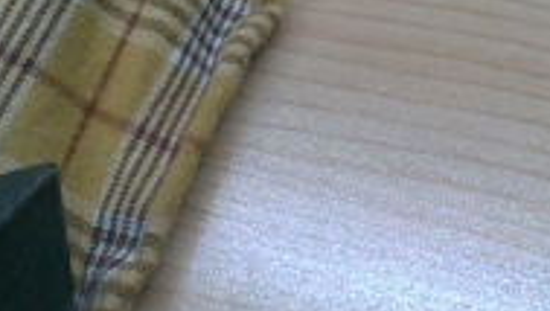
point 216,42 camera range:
11.8 centimetres
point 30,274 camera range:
7.5 centimetres
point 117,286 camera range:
10.0 centimetres
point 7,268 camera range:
7.1 centimetres
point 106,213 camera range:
10.5 centimetres
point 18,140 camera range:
10.4 centimetres
